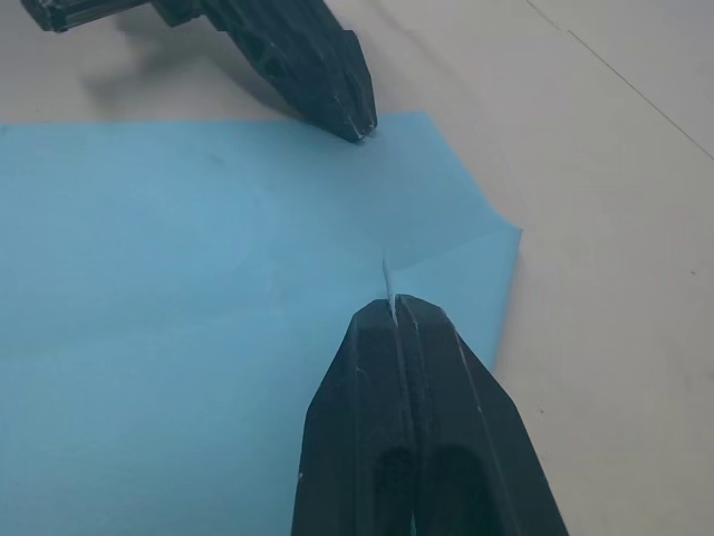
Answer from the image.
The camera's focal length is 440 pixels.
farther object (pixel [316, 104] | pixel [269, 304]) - Pixel [316, 104].
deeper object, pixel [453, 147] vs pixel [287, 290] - Pixel [453, 147].
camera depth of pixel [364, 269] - 0.120 meters.
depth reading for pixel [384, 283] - 0.117 meters.
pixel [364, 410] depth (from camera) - 0.061 meters.
